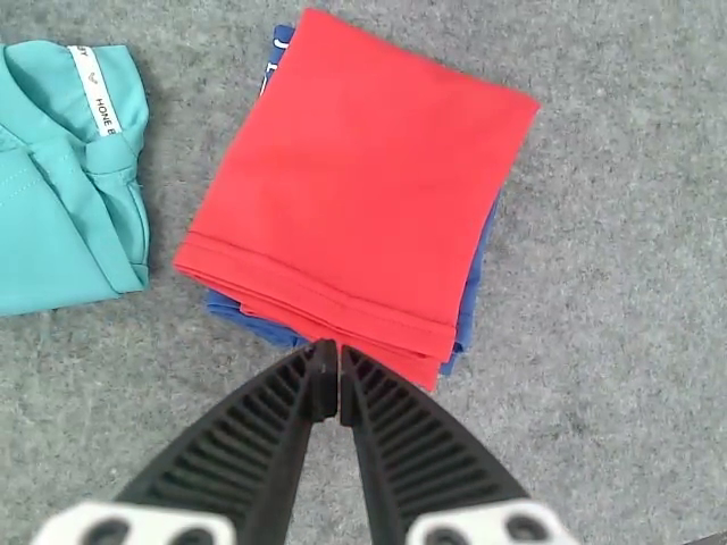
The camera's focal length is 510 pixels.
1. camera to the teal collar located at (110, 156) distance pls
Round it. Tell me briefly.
Close to 10 in.
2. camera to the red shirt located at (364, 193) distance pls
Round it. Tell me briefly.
Close to 10 in.
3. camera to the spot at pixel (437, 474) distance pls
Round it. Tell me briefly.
Close to 4 in.
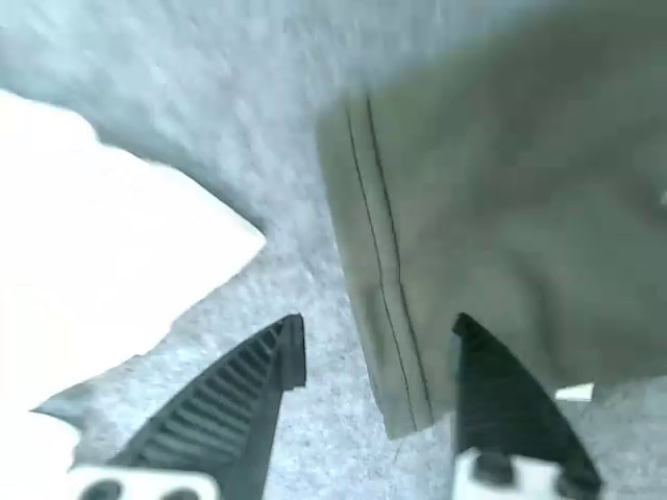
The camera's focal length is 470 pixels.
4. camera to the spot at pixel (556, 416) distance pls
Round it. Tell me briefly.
Close to 3 in.
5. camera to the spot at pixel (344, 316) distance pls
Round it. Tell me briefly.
Close to 7 in.
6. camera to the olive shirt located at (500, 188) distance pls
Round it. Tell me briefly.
Close to 6 in.
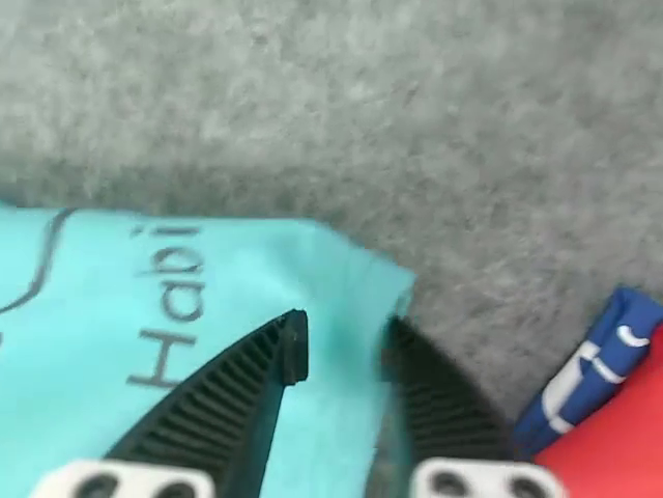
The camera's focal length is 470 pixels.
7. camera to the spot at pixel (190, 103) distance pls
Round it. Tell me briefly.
Close to 6 in.
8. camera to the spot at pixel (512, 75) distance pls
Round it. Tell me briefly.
Close to 6 in.
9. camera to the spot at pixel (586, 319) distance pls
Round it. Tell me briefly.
Close to 7 in.
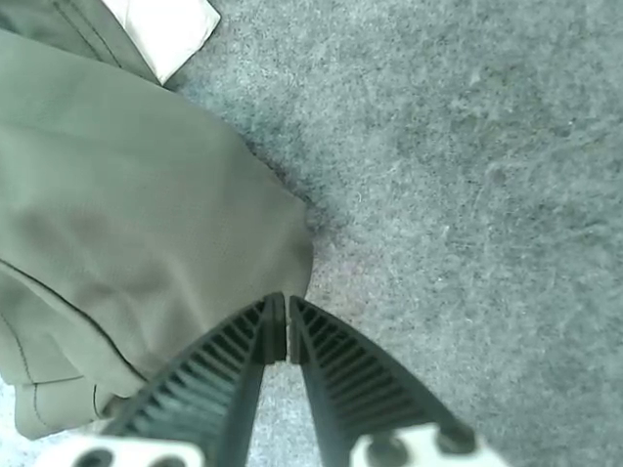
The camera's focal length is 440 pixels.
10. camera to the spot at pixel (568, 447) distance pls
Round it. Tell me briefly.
Close to 10 in.
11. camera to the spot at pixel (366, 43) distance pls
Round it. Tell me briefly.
Close to 8 in.
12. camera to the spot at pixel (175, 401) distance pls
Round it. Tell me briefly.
Close to 3 in.
